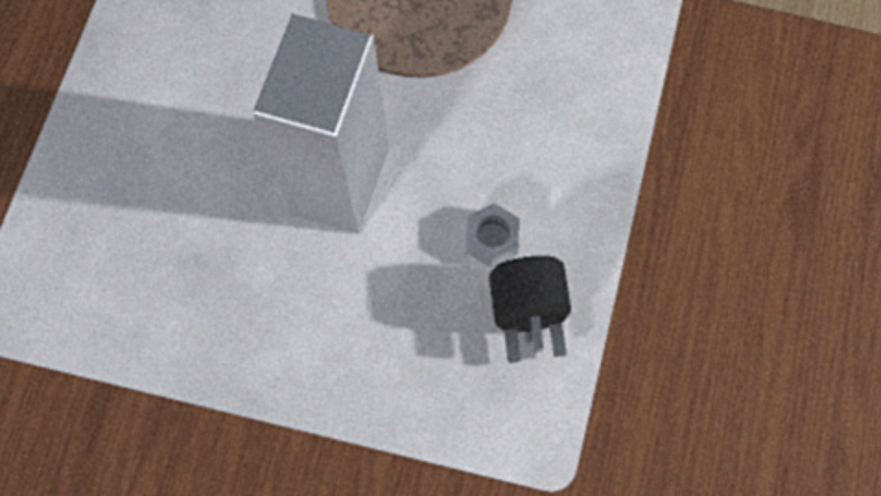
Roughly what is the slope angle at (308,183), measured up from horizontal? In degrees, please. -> 90 deg.
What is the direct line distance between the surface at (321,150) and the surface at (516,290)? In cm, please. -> 11.5 centimetres.
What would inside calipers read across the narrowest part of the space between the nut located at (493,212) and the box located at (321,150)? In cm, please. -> 5.0 centimetres.
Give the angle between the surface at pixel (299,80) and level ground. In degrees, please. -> 0 deg.
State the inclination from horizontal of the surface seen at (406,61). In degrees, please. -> 0 deg.
